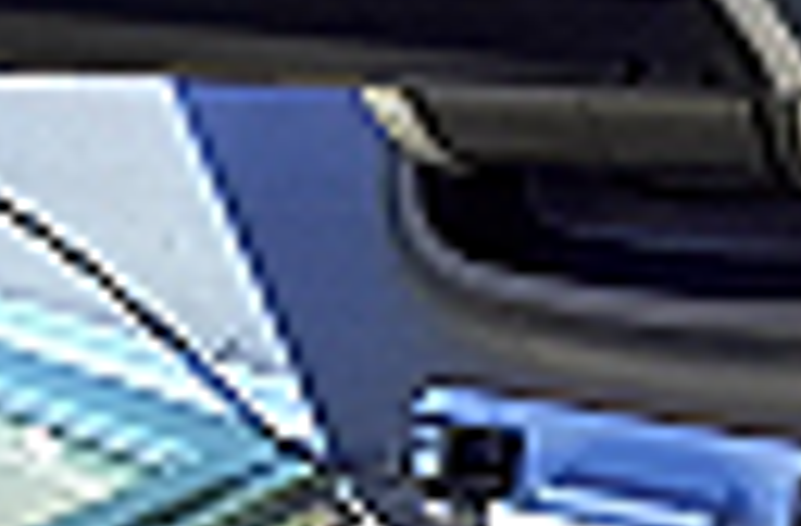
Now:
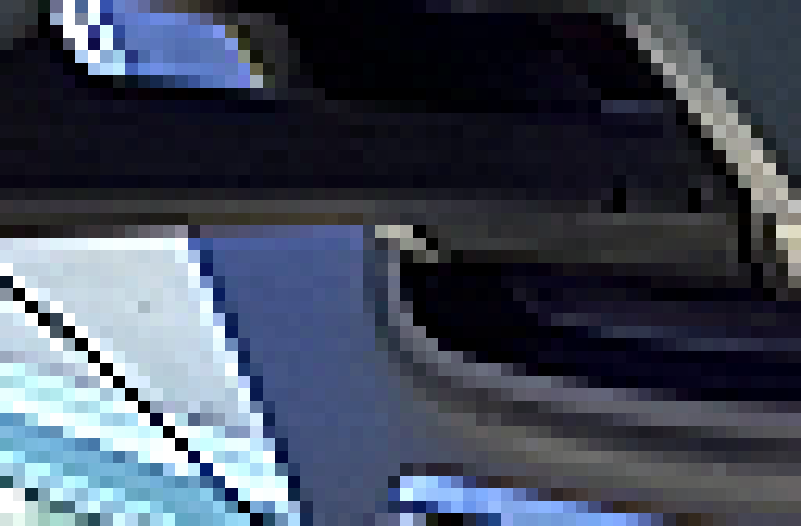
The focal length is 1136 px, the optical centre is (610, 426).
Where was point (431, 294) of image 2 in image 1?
[447, 202]
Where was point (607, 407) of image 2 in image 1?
[627, 309]
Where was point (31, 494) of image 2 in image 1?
[55, 431]
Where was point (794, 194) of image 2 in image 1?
out of view
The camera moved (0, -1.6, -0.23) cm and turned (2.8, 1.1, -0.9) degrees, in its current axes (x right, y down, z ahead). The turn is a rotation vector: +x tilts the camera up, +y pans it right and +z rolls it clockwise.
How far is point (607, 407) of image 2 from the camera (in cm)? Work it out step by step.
In image 1: (627, 309)
Lens distortion: small
Corrected for the turn = (627, 309) rotated by (-2.8, -1.1, 0.9) degrees = (607, 365)
Parallax in y = 365 - 407 = -42 px
Pixels from centre = 365 - 426 = -61 px
Depth = (focal length * move down - pixels from centre * move ahead) / parallax = (1136 * (-1.6) - (-61) * (-0.23)) / (-42) = (-1817.6 - 14.03) / (-42) = -1831.63 / (-42) = 43.6 cm
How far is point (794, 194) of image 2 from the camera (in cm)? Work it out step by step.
In image 1: out of view, so can't triangulate
Depth ≈ 31.4 cm
